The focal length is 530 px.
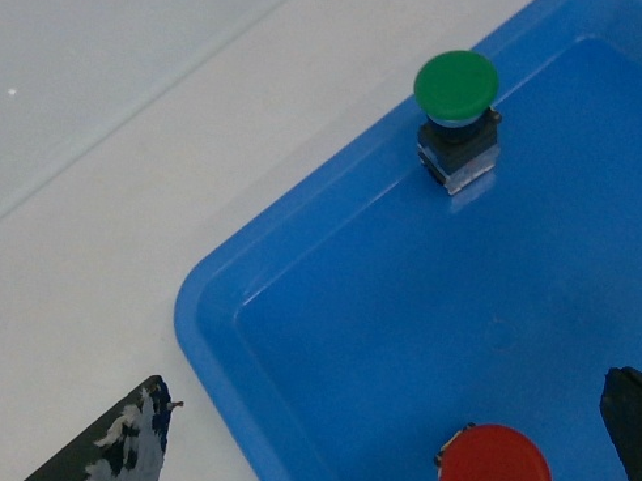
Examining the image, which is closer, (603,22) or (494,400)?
(494,400)

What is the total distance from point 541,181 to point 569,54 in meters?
0.087

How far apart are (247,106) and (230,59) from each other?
0.047 meters

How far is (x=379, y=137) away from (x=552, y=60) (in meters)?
0.121

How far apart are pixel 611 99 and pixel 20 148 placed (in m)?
0.388

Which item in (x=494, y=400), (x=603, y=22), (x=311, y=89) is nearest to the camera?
(x=494, y=400)

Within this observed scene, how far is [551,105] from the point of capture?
30.6 centimetres

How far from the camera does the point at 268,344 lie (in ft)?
0.959

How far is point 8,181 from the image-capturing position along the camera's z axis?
39.1 centimetres

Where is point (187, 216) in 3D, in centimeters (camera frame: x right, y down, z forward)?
(-8.5, -1.5, 34.3)

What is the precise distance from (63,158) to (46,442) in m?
0.200

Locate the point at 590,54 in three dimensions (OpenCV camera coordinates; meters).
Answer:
(0.160, -0.111, 0.312)

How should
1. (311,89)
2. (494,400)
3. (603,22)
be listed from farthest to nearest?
(311,89)
(603,22)
(494,400)

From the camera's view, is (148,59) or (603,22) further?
(148,59)

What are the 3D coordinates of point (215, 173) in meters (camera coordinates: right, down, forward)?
(-0.069, -0.043, 0.351)

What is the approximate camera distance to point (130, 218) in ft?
1.166

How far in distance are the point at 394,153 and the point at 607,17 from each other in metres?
0.148

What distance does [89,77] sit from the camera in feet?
1.257

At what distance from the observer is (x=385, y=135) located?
290 millimetres

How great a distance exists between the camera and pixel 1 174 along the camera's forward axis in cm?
38.8

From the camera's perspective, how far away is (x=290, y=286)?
30.2cm

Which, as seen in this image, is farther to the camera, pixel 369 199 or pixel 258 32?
pixel 258 32

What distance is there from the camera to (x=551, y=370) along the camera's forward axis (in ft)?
0.819
